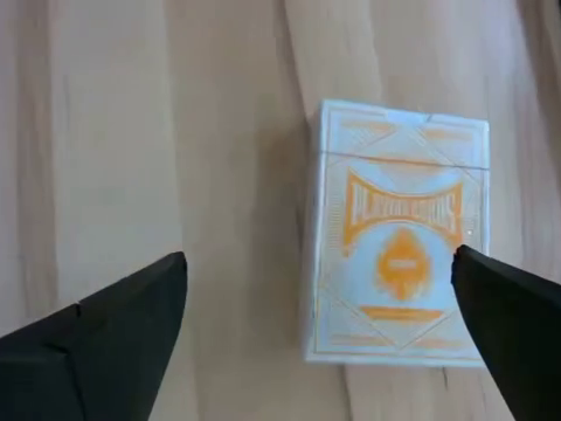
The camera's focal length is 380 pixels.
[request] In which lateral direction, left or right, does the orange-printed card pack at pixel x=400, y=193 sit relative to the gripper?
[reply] right
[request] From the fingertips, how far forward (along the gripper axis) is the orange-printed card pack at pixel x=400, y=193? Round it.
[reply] 0.04 metres
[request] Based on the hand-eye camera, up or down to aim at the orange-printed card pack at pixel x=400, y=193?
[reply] up
